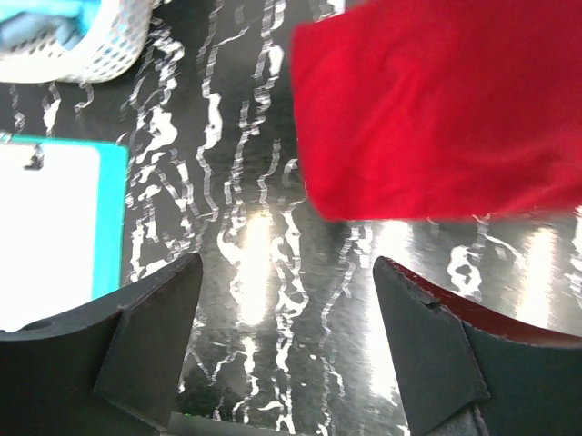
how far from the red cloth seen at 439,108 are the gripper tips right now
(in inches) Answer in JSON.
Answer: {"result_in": 9.3}
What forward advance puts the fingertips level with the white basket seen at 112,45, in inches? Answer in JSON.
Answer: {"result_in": 8.6}
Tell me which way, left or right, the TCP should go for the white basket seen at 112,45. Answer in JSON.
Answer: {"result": "left"}
